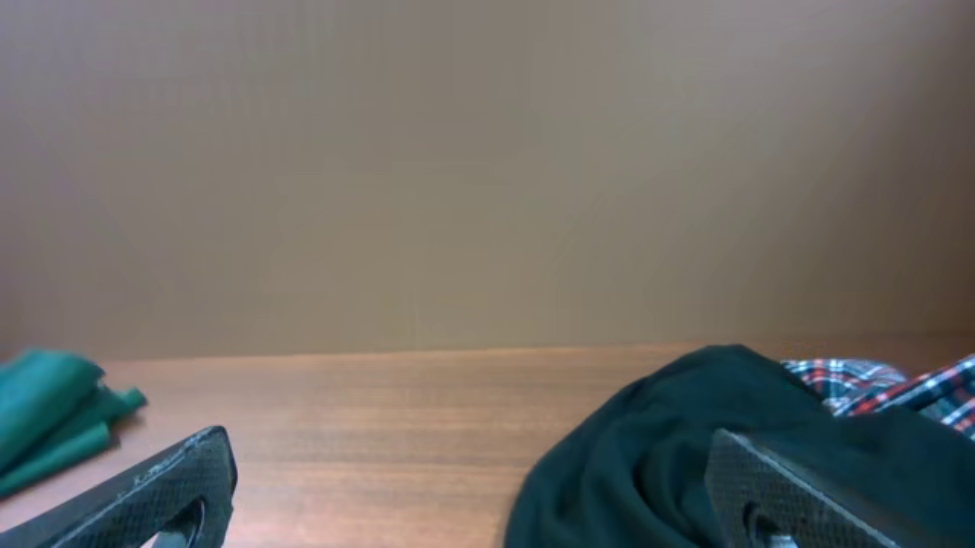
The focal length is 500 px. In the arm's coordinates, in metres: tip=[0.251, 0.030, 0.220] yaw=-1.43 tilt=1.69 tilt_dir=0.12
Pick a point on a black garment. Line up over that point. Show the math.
Black garment: pixel (614, 493)
Going straight down, the gripper lands: below the image
Offset right in the image ≈ 0.061 m
Offset up in the image ≈ 0.162 m
Image right, in the arm's axes = (cos(yaw), sin(yaw)) = (cos(-1.43), sin(-1.43)) = (0.140, -0.990)
Image up, in the arm's axes = (-sin(yaw), cos(yaw)) = (0.990, 0.140)
Move = offset right × image right + offset up × image up = 0.061 × (0.140, -0.990) + 0.162 × (0.990, 0.140) = (0.169, -0.038) m
Target = tip + move = (0.251, 0.030) + (0.169, -0.038) = (0.420, -0.008) m
Length of the move = √(0.169² + (-0.038)²) = 0.173 m
Lined up before the move (within 0.02 m)? 0.173 ≥ 0.02, so no
